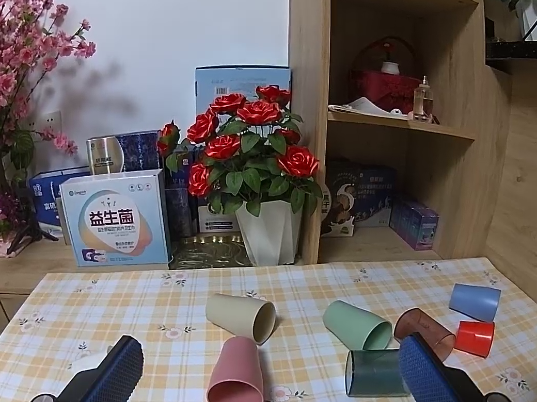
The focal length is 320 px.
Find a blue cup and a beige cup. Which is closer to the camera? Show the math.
Blue cup: pixel (473, 301), depth ≈ 53.0 cm
Beige cup: pixel (249, 317), depth ≈ 47.5 cm
Depths: 47.5 < 53.0
Closer: beige cup
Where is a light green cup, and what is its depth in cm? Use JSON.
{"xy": [358, 329], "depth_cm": 45.3}
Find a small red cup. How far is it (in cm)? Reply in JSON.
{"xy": [473, 338], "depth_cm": 43.9}
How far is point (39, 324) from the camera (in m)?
0.497
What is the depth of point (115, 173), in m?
0.729
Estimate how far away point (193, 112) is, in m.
0.905
